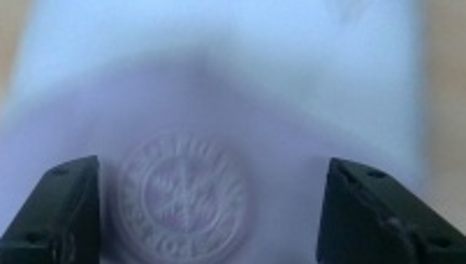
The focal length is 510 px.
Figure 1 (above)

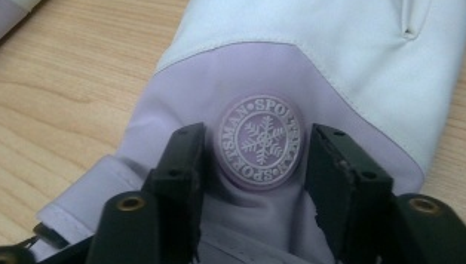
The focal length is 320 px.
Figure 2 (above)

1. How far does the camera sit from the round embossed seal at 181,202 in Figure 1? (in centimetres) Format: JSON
{"value_cm": 10.4}
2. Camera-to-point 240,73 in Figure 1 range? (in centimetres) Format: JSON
{"value_cm": 10.6}
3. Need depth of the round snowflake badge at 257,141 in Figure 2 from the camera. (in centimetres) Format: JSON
{"value_cm": 9.4}
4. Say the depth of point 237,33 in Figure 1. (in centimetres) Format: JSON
{"value_cm": 12.7}
